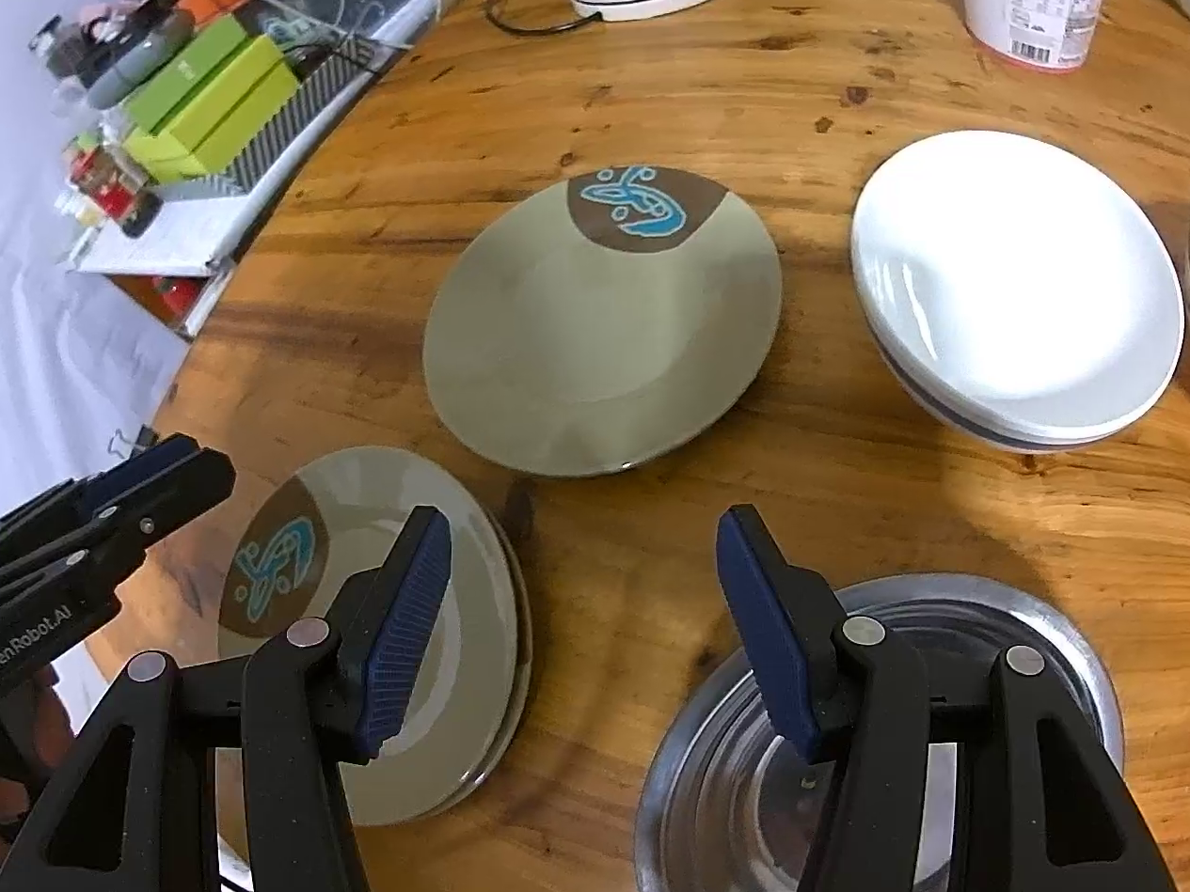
The single matching plate width? Measure in cm. Answer: Roughly 14.8 cm.
How far are the single matching plate near [600, 322] and the steel bowl near [787, 810] from each other? Measure in cm. Answer: Roughly 19.0 cm.
